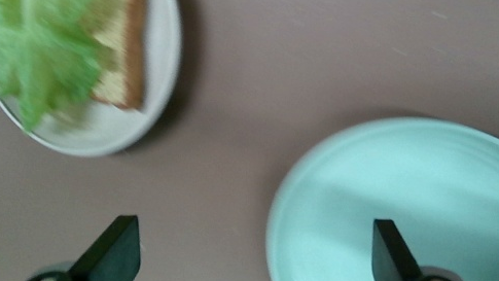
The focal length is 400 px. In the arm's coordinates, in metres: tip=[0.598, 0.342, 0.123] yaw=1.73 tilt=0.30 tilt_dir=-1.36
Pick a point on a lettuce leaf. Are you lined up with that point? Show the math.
Lettuce leaf: at (41, 55)
Going straight down, the gripper lands at: (312, 155)
Error right in the picture ≈ -0.202 m
Error up in the picture ≈ 0.065 m
Picture right, in the arm's axes = (cos(yaw), sin(yaw)) = (cos(1.73), sin(1.73)) = (-0.159, 0.987)
Picture up, in the arm's axes = (-sin(yaw), cos(yaw)) = (-0.987, -0.159)
Move = error right × picture right + error up × picture up = -0.202 × (-0.159, 0.987) + 0.065 × (-0.987, -0.159) = (-0.032, -0.210) m
Target = tip + move = (0.598, 0.342) + (-0.032, -0.210) = (0.566, 0.132) m
Length of the move = √((-0.032)² + (-0.210)²) = 0.212 m
Lined up (within 0.02 m)? 0.212 ≥ 0.02, so no
